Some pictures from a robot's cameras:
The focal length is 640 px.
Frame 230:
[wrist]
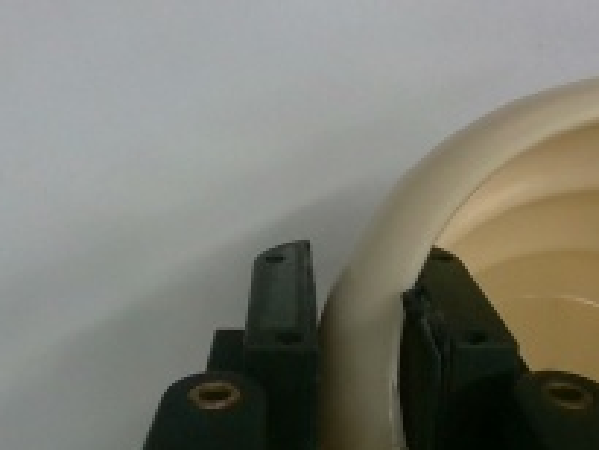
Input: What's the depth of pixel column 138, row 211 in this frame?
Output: Approx. 0.200 metres
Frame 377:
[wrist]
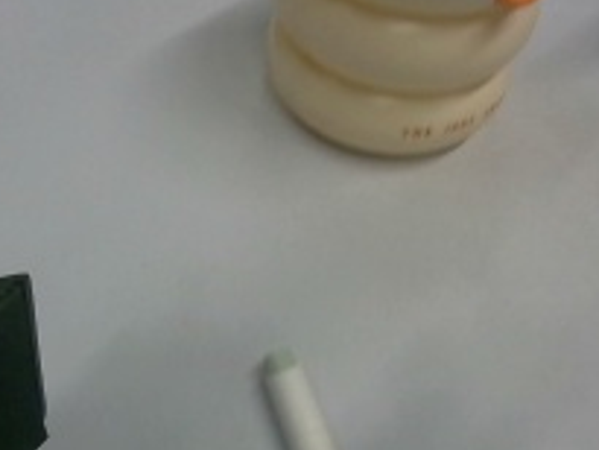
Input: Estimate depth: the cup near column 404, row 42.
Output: Approx. 0.220 metres
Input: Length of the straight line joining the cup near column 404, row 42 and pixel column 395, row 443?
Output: Approx. 0.132 metres
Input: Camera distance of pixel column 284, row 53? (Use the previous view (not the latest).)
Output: Approx. 0.225 metres
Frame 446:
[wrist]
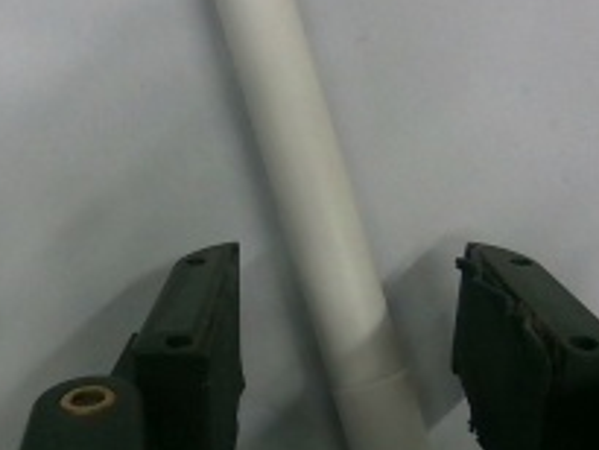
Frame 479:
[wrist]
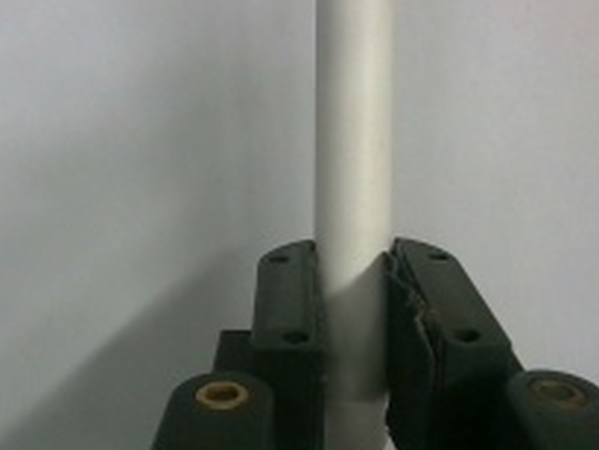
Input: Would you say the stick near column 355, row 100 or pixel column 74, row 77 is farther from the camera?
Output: Pixel column 74, row 77
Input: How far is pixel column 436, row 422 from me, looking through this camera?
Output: Approx. 0.073 metres
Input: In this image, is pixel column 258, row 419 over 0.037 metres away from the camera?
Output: Yep
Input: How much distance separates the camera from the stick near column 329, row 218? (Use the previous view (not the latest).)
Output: Approx. 0.106 metres
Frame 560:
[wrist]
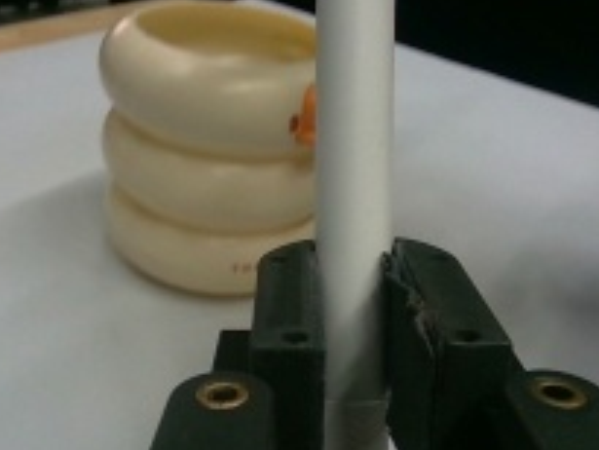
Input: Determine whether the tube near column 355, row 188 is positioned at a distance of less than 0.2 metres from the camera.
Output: Yep
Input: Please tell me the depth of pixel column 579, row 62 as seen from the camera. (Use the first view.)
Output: Approx. 0.225 metres
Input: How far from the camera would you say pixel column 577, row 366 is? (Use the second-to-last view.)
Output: Approx. 0.147 metres
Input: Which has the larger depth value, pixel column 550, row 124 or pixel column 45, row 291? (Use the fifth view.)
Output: Pixel column 550, row 124
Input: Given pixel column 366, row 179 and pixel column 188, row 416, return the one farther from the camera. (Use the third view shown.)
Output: Pixel column 366, row 179
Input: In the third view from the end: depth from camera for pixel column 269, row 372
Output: Approx. 0.112 metres
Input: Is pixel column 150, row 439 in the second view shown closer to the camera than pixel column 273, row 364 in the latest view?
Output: Nope
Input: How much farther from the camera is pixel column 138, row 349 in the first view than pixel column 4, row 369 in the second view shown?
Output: 0.106 metres
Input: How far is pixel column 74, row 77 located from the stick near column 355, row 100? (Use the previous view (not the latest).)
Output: Approx. 0.089 metres
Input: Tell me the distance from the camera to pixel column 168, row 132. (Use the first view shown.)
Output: Approx. 0.212 metres
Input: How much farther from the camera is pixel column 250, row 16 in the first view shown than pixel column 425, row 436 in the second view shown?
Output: 0.034 metres
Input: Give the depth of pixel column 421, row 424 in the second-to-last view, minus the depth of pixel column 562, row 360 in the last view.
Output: -0.197 metres
